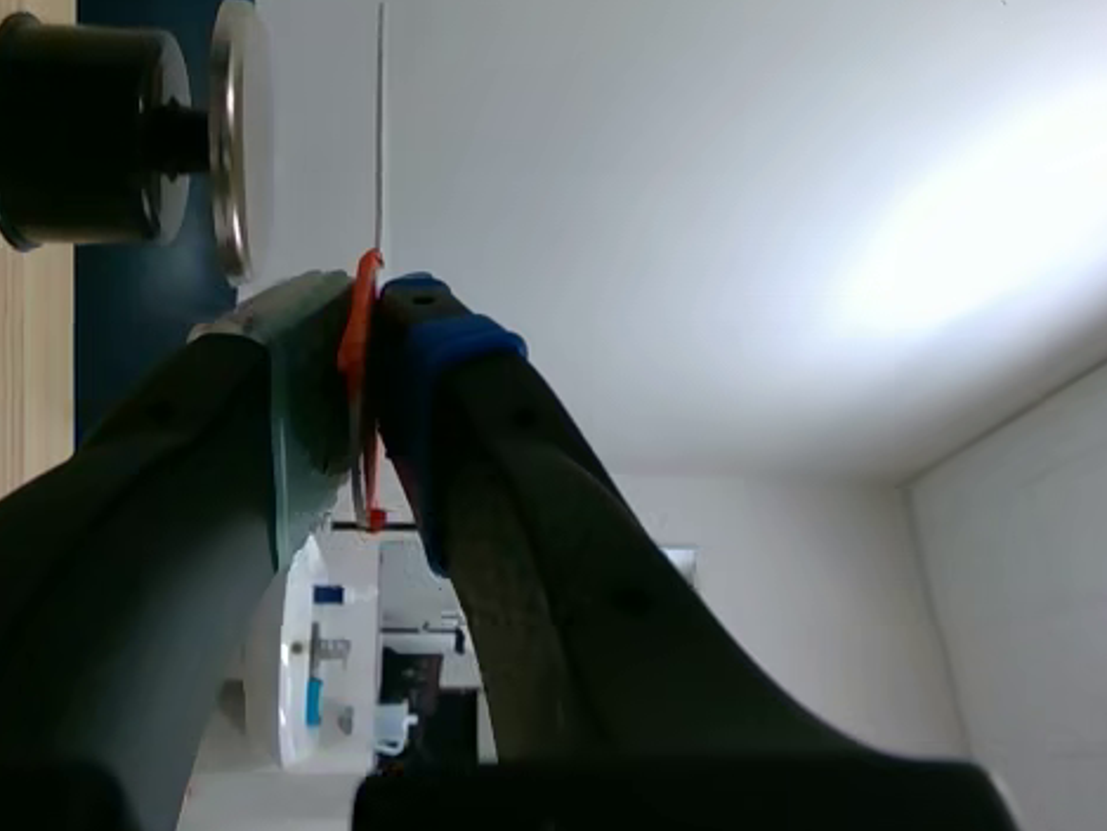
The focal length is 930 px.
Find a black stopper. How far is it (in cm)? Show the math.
Position in the image: (88, 133)
Opposite edges: (92, 29), (92, 241)
Size in the image = 241 − 29 = 212 px
Physical size ≈ 3.5 cm
Depth = focal length × physical size ÷ size in the image = 930 × 3.5 ÷ 212 = 15.4 cm
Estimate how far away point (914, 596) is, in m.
2.526
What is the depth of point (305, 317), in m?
0.110
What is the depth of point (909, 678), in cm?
242.6
